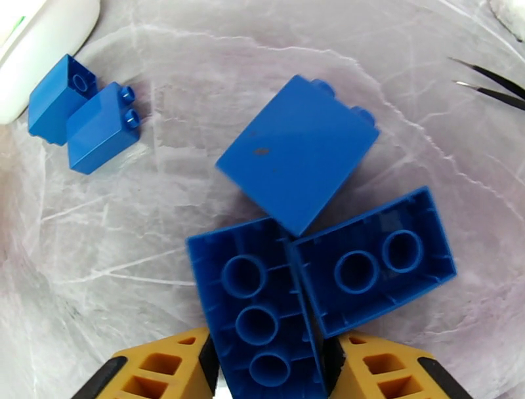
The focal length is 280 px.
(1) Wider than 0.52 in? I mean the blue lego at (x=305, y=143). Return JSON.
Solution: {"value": true}
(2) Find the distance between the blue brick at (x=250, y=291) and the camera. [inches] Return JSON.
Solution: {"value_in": 3.1}
